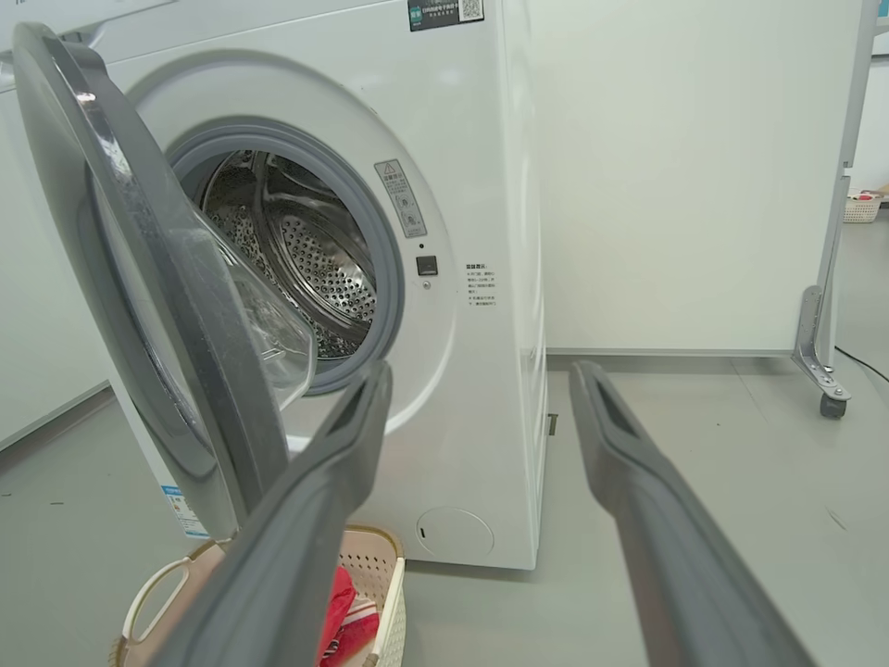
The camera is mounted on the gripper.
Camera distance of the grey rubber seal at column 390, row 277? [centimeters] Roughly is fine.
46

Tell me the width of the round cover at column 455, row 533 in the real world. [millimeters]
97

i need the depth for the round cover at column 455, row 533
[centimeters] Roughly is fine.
57

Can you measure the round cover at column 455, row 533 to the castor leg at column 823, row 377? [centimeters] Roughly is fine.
76

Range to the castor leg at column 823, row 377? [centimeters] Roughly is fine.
84

